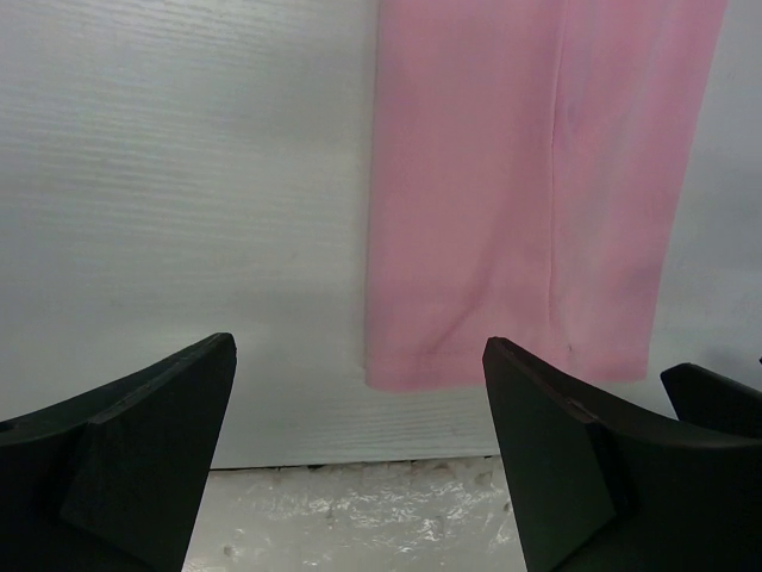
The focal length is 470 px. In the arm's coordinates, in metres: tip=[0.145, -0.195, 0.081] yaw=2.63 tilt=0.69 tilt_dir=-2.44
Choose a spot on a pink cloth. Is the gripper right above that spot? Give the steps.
Pink cloth: pixel (532, 134)
Going straight down, the gripper lands at: (322, 294)
Offset right in the picture ≈ 0.099 m
Offset up in the picture ≈ 0.073 m
Picture right, in the arm's axes = (cos(yaw), sin(yaw)) = (cos(2.63), sin(2.63)) = (-0.872, 0.490)
Picture up, in the arm's axes = (-sin(yaw), cos(yaw)) = (-0.490, -0.872)
Move = offset right · picture right + offset up · picture up = 0.099 · (-0.872, 0.490) + 0.073 · (-0.490, -0.872) = (-0.122, -0.015) m
Goal = tip + move = (0.145, -0.195) + (-0.122, -0.015) = (0.023, -0.210) m
Distance to move = √((-0.122)² + (-0.015)²) = 0.123 m
Lined up (within 0.02 m)? 0.123 ≥ 0.02, so no
